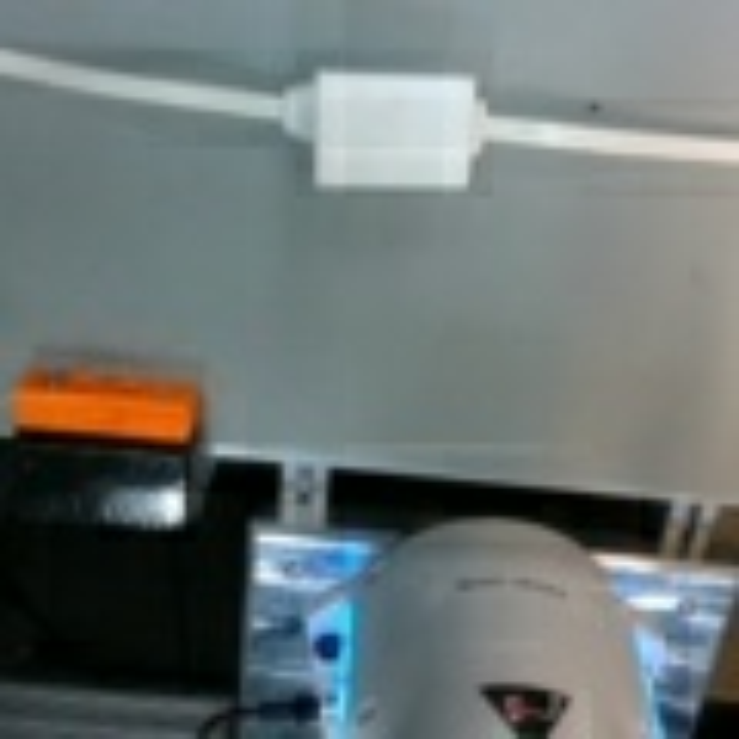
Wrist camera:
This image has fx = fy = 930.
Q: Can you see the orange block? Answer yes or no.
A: Yes.
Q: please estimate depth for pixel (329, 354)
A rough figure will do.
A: 31 cm.
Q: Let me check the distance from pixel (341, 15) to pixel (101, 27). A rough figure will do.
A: 7 cm.
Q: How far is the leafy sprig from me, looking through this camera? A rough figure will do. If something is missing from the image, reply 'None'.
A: None
